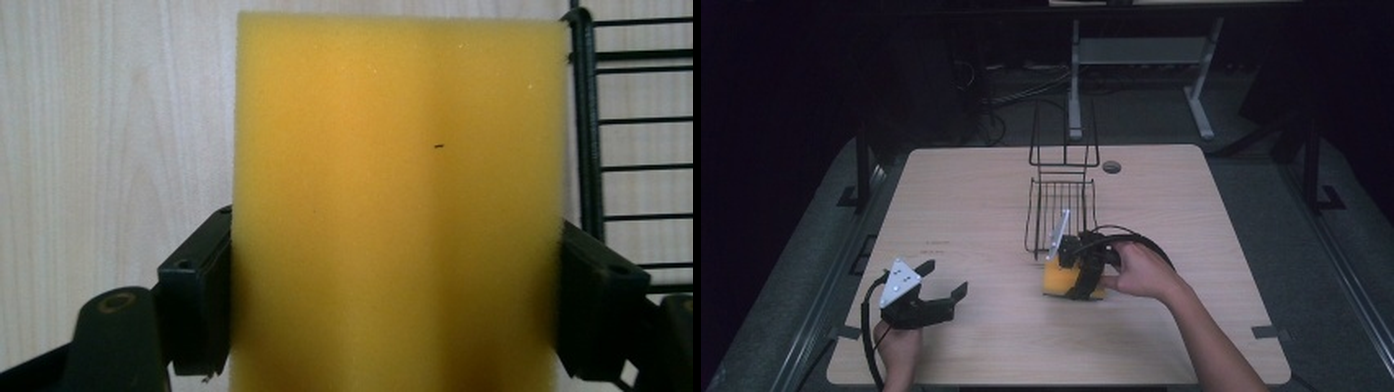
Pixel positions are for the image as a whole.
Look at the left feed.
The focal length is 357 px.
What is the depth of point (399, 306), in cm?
7.4
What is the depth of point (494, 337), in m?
0.075
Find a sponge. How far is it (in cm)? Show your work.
Location: (393, 203)
Edges: (235, 201), (559, 210)
Apparent size = √((559 − 235)² + (210 − 201)²) = 324 px
Actual size ≈ 6.8 cm
Depth = focal length × actual size / apparent size = 357 × 6.8 / 324 = 7.5 cm
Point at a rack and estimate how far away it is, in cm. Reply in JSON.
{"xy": [628, 123], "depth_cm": 16.2}
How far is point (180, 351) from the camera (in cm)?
6.8
